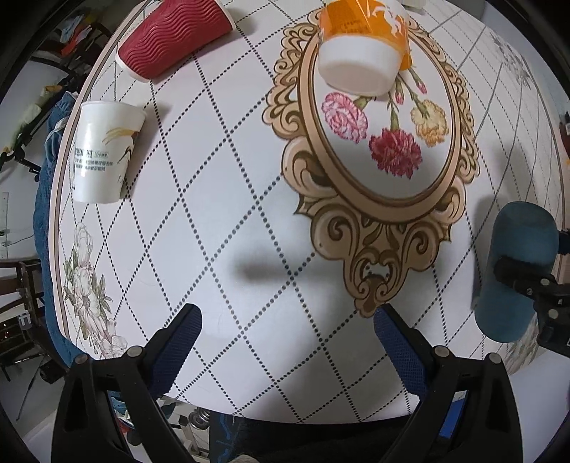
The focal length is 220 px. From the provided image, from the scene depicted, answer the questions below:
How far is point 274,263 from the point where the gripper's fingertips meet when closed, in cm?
4.4

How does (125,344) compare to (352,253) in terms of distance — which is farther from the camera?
(125,344)

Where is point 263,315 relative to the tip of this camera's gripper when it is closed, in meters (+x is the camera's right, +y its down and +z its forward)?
(-0.019, 0.026, 0.042)

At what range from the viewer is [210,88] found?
16.0 cm

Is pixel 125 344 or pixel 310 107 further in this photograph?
pixel 125 344

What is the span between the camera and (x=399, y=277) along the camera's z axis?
6.46 inches

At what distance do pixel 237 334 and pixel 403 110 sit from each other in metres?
0.252

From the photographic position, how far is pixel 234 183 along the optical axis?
166 millimetres

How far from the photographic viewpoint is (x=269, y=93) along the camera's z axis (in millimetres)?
157

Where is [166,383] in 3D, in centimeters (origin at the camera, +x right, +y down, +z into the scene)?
(-4.6, 5.4, 6.1)

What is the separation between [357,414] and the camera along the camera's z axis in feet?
0.575

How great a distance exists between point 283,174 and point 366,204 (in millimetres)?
70

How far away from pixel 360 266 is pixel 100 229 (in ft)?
0.889

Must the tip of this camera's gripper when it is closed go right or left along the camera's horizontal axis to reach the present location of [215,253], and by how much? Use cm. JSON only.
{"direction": "left", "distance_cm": 5.8}

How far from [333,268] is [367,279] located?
3.0cm

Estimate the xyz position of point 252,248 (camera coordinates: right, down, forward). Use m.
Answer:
(-0.027, 0.005, 0.169)

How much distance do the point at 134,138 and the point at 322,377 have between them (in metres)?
0.285

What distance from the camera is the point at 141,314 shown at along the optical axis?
0.181 metres

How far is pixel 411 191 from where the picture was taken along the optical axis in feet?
0.519

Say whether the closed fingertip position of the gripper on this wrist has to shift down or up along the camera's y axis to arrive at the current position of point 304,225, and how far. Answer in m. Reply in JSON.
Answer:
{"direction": "up", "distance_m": 0.047}

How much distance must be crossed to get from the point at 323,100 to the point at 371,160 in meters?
0.066

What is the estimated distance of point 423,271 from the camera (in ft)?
0.532

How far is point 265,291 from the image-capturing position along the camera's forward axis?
171mm

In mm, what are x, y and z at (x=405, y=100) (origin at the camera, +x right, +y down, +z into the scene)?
(112, -133, 150)
